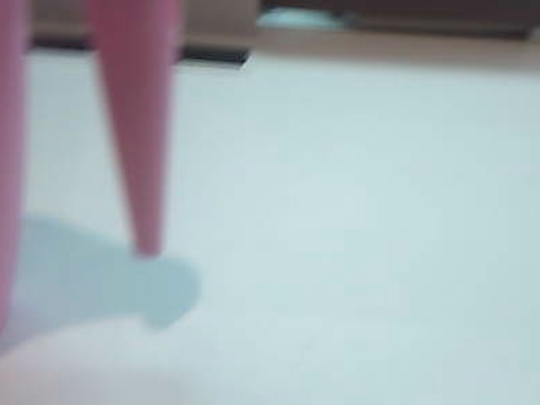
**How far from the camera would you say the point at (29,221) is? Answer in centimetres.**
Approximately 40.5 centimetres.

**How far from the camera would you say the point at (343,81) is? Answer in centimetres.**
Approximately 59.8 centimetres.

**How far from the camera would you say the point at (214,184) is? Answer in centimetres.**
Approximately 44.0 centimetres.

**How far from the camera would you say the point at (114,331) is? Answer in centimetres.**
Approximately 32.2 centimetres.

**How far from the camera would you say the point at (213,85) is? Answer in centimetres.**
Approximately 59.0 centimetres.

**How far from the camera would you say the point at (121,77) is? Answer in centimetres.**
Approximately 23.2 centimetres.

